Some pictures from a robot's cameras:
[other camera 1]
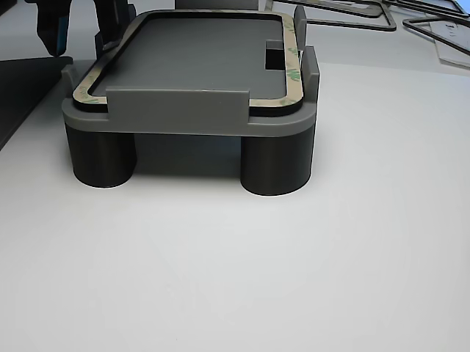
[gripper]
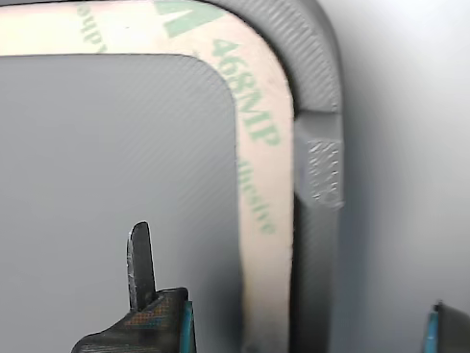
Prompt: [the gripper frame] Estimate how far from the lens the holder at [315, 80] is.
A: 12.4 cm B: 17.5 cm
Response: A

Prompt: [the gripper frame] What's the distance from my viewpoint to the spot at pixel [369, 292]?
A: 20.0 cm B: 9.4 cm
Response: A

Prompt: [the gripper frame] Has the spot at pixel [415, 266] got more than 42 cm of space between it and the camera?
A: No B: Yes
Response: A

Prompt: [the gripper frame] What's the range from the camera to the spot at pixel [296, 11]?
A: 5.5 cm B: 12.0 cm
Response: B

